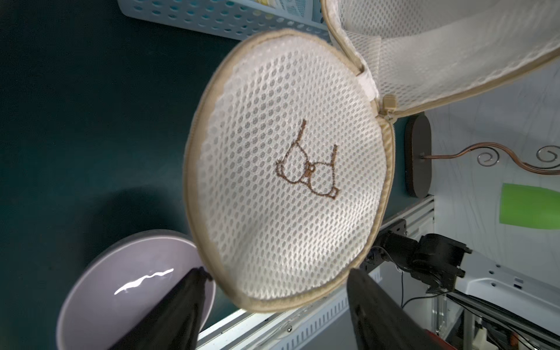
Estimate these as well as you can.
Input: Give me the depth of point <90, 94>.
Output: about 7.4 in
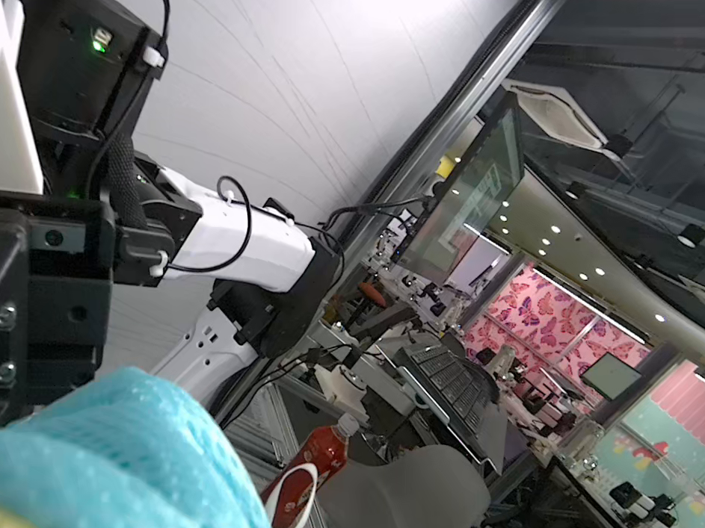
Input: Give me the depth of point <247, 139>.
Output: about 27.6 in
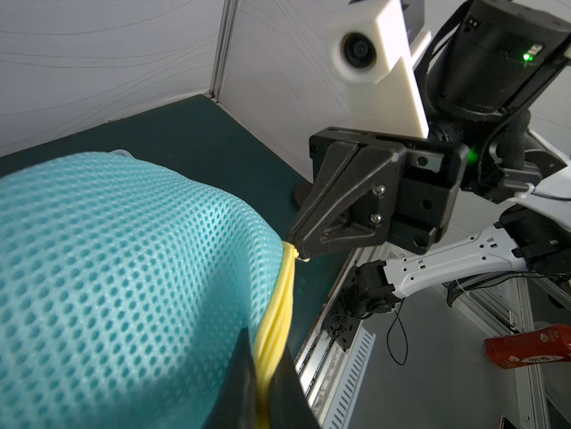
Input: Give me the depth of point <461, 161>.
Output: about 5.9 in
